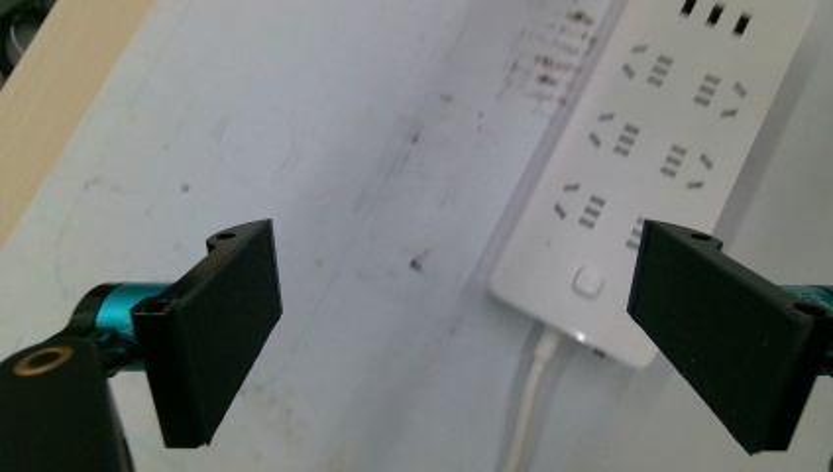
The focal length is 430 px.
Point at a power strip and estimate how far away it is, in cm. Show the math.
Position in the image: (649, 138)
Opposite edges: (574, 114), (730, 188)
Apparent size = sqrt((730 - 574)^2 + (188 - 114)^2) = 173 px
Real size ≈ 8.5 cm
Distance from the camera = focal length * real size / apparent size = 430 * 8.5 / 173 = 21.1 cm
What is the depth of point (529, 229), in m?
0.21
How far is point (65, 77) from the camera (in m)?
0.31
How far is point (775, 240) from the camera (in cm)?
23.1
